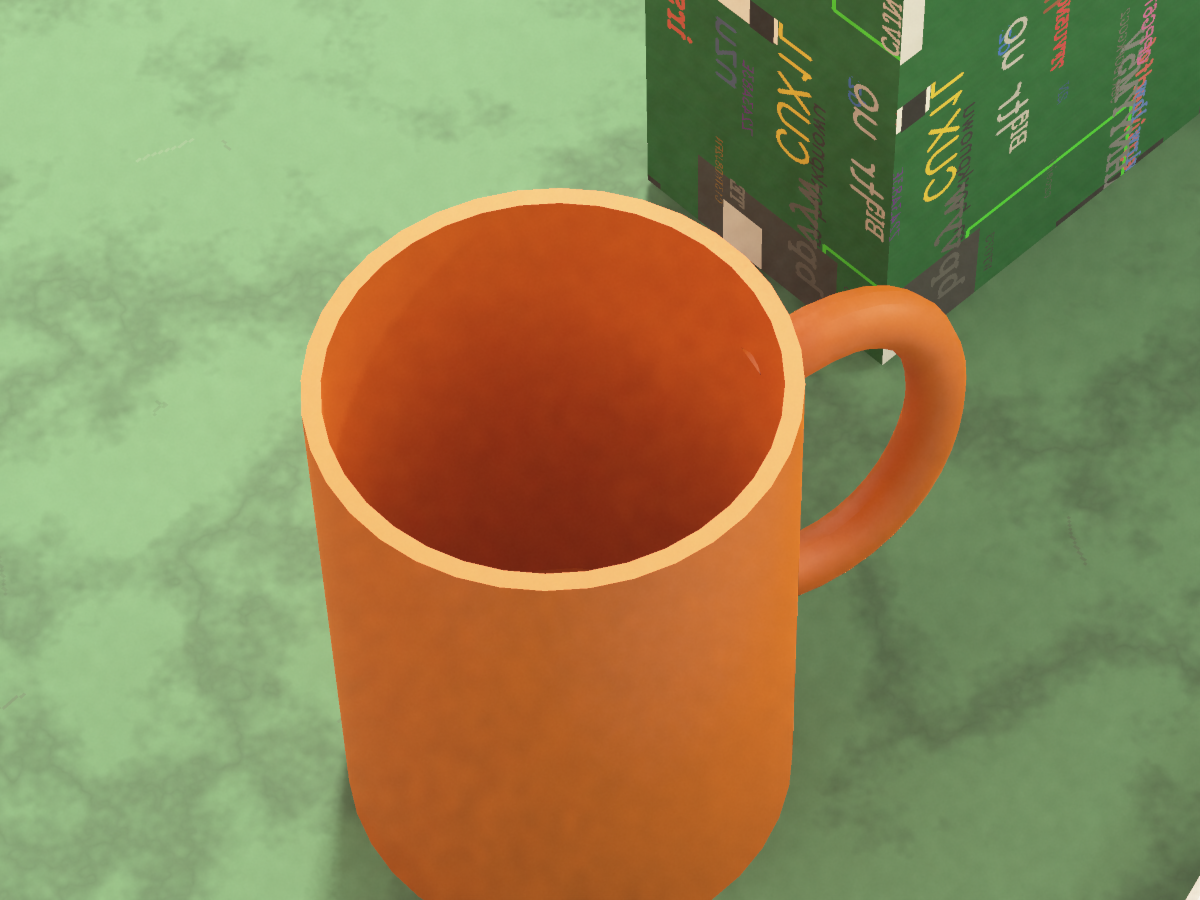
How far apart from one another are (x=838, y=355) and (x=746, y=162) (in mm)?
106

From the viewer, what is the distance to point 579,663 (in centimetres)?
60.8

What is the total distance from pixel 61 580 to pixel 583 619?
0.153m

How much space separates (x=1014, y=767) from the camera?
694 millimetres

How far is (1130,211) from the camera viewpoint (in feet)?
2.511

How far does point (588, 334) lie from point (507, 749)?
0.073 metres

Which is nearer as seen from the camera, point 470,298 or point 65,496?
point 470,298

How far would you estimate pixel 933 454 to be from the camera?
67.7 centimetres

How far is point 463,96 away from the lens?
0.785m

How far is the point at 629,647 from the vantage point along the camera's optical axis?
1.993 ft

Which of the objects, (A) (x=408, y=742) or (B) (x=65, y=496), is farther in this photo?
(B) (x=65, y=496)

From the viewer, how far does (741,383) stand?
0.647 meters

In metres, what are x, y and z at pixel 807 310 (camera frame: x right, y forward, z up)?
(0.032, 0.639, 0.022)

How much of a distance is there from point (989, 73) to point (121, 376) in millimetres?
167

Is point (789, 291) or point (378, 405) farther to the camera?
point (789, 291)

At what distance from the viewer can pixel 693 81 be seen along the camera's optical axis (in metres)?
0.735

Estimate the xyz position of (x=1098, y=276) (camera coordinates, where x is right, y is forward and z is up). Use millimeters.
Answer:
(92, 756, 32)
